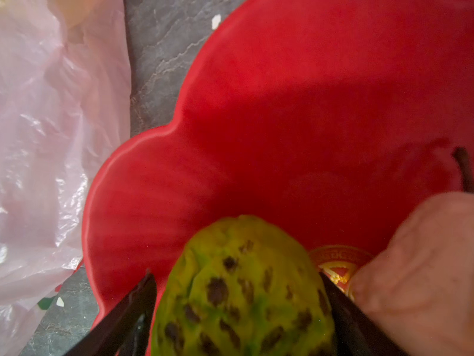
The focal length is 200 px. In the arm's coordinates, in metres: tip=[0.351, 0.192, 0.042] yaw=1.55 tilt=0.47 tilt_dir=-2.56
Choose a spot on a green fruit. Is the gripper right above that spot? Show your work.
Green fruit: pixel (242, 293)
Where the gripper would land: (246, 257)
Error right in the picture ≈ 0.012 m (measured in the arm's xy plane; from this camera angle, the point appears left of the landing spot)
Error up in the picture ≈ 0.018 m (measured in the arm's xy plane; from this camera angle, the point appears below the landing spot)
Picture right, in the arm's axes = (cos(yaw), sin(yaw)) = (cos(1.55), sin(1.55)) = (0.021, 1.000)
Picture up, in the arm's axes = (-sin(yaw), cos(yaw)) = (-1.000, 0.021)
Move = error right × picture right + error up × picture up = 0.012 × (0.021, 1.000) + 0.018 × (-1.000, 0.021) = (-0.018, 0.012) m
New position = tip + move = (0.351, 0.192) + (-0.018, 0.012) = (0.333, 0.204) m
Length of the move = √((-0.018)² + 0.012²) = 0.022 m
Lined up (within 0.02 m)? 0.022 ≥ 0.02, so no
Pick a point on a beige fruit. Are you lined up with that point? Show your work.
Beige fruit: pixel (443, 262)
Where the gripper would land: (246, 257)
Error right in the picture ≈ 0.076 m
Error up in the picture ≈ 0.026 m (measured in the arm's xy plane; from this camera angle, the point appears below the landing spot)
Picture right, in the arm's axes = (cos(yaw), sin(yaw)) = (cos(1.55), sin(1.55)) = (0.021, 1.000)
Picture up, in the arm's axes = (-sin(yaw), cos(yaw)) = (-1.000, 0.021)
Move = error right × picture right + error up × picture up = 0.076 × (0.021, 1.000) + 0.026 × (-1.000, 0.021) = (-0.024, 0.077) m
New position = tip + move = (0.351, 0.192) + (-0.024, 0.077) = (0.327, 0.269) m
Length of the move = √((-0.024)² + 0.077²) = 0.081 m
Lined up (within 0.02 m)? 0.081 ≥ 0.02, so no
